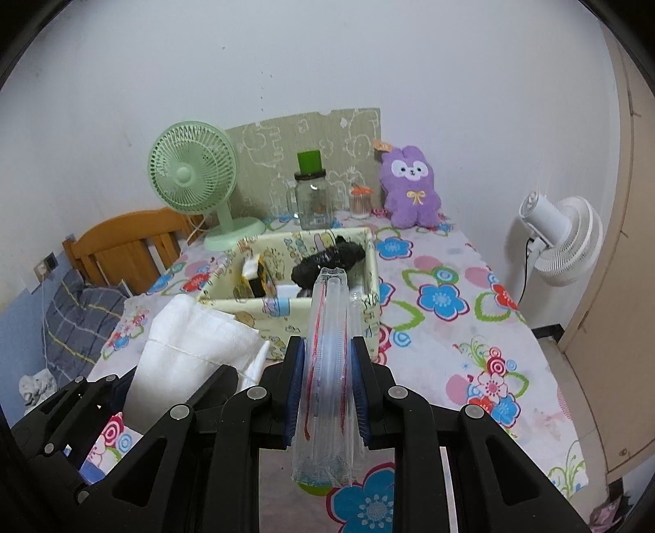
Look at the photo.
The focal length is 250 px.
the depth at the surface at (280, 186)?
Roughly 66.5 cm.
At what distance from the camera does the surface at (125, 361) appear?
Roughly 30.4 cm.
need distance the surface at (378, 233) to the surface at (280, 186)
Roughly 31.4 cm.
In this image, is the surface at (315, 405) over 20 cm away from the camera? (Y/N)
N.
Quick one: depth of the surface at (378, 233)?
Roughly 54.5 cm.
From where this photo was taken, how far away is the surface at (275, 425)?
Roughly 6.7 cm.
